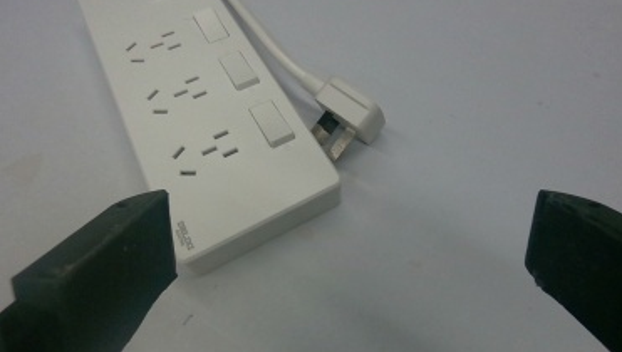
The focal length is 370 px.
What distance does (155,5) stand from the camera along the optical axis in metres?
0.245

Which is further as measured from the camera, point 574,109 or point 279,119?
point 574,109

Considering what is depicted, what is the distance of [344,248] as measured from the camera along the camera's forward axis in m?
0.189

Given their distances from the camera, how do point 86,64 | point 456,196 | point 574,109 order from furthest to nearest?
point 86,64, point 574,109, point 456,196

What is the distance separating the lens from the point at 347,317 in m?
0.173

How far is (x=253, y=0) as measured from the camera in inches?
11.23

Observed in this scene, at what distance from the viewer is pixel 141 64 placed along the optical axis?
22.0 cm

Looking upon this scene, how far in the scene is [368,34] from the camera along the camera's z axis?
26.6 cm

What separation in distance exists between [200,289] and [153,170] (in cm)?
6.4

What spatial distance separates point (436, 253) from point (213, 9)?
20.6 centimetres

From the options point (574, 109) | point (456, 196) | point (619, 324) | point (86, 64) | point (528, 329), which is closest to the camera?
point (619, 324)

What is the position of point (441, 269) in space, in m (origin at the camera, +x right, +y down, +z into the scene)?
(0.067, 0.047, 0.184)

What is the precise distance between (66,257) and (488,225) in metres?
0.192

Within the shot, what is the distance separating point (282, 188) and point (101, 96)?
15.0cm

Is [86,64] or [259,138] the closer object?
[259,138]

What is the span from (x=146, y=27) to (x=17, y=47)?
10.7cm

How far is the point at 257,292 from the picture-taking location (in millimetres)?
179

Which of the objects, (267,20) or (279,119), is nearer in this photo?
(279,119)

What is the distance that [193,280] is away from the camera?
182mm

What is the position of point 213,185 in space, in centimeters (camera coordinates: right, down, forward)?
(-4.8, 0.5, 18.0)

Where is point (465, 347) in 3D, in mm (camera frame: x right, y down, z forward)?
(71, 80, 166)

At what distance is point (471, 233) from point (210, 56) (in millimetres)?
182

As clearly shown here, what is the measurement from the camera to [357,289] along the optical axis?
7.07 inches
